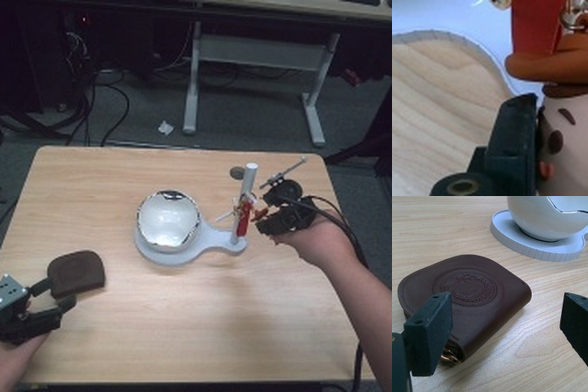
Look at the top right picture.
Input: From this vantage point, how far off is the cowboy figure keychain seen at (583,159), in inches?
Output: Roughly 3.5 inches from the viewpoint.
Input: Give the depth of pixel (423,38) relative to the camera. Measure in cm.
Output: Maybe 26.2 centimeters.
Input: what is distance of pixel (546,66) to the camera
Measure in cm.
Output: Roughly 9.3 centimeters from the viewpoint.
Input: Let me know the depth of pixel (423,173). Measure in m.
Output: I'd say 0.249 meters.
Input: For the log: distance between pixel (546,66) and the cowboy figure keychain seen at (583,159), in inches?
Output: Around 0.9 inches.
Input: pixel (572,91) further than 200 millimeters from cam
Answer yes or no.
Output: No
